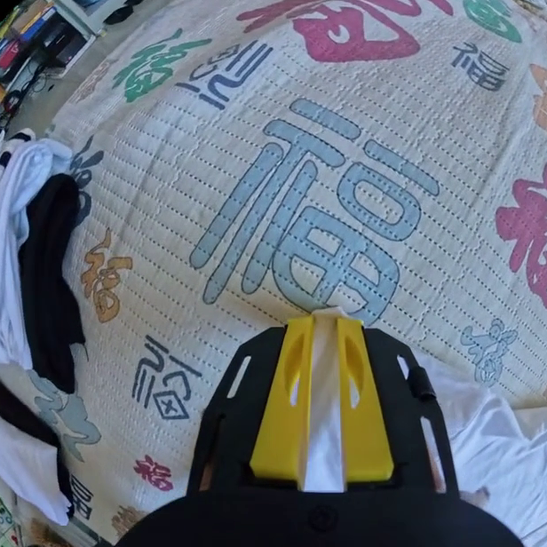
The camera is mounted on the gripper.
Looking at this photo, what's the depth of pixel [184, 185]? No need to be exact. -> roughly 17cm
Can you tell how far pixel [187, 419] is from the camera? No need to be exact. -> roughly 17cm
What is the depth value of pixel [122, 398]? No need to be exact. -> roughly 18cm
Estimate the distance from the camera to pixel [170, 457]. No need to be exact. -> roughly 17cm
How much distance lies between pixel [187, 419] and pixel [122, 398], point to point? No need to be exact. -> roughly 7cm
Quick one: pixel [389, 432] or pixel [535, 286], which is farther out from the camera? -> pixel [535, 286]
From pixel [526, 428], how far is pixel [170, 457]? No need to be exact. -> roughly 31cm
